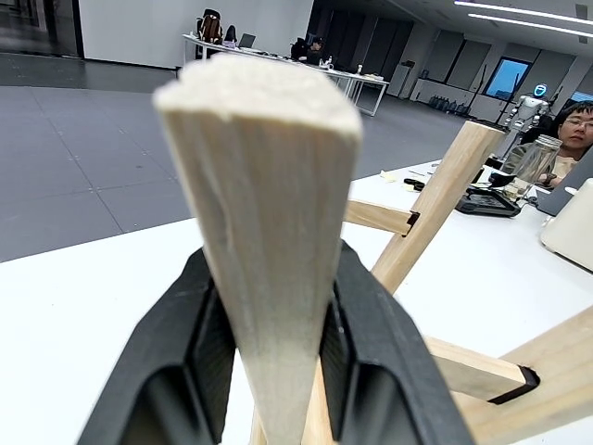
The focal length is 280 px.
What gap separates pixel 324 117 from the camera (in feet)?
0.16

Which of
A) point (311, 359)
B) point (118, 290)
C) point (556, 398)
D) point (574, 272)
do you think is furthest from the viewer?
point (574, 272)

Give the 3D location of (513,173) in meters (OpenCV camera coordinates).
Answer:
(0.690, -0.178, 0.870)

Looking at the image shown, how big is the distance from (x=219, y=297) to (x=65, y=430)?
233mm

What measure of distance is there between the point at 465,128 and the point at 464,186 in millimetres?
31

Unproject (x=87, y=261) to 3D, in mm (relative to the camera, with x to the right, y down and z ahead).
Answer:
(-235, 35, 325)

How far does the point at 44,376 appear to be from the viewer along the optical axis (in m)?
0.22

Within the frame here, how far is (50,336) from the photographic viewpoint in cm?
24.8

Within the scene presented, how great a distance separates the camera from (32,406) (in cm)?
20.4

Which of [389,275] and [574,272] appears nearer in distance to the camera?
[389,275]

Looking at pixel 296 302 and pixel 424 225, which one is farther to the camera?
pixel 424 225

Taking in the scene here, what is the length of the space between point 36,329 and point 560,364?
1.242ft

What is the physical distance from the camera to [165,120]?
0.159 ft

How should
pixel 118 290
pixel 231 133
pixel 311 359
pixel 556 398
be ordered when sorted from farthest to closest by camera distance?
pixel 118 290 > pixel 556 398 > pixel 311 359 > pixel 231 133

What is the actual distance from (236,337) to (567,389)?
0.533 ft

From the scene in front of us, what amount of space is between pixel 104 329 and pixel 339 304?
0.939 ft

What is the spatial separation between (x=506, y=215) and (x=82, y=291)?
2.942 ft

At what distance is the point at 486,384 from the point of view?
14.9cm

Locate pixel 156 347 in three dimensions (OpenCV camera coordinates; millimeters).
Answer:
(-27, 23, 56)

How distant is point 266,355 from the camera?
0.238 ft

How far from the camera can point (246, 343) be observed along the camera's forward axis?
70 mm

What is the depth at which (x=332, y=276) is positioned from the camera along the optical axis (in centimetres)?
6.1

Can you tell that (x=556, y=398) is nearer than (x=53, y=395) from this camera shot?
Yes
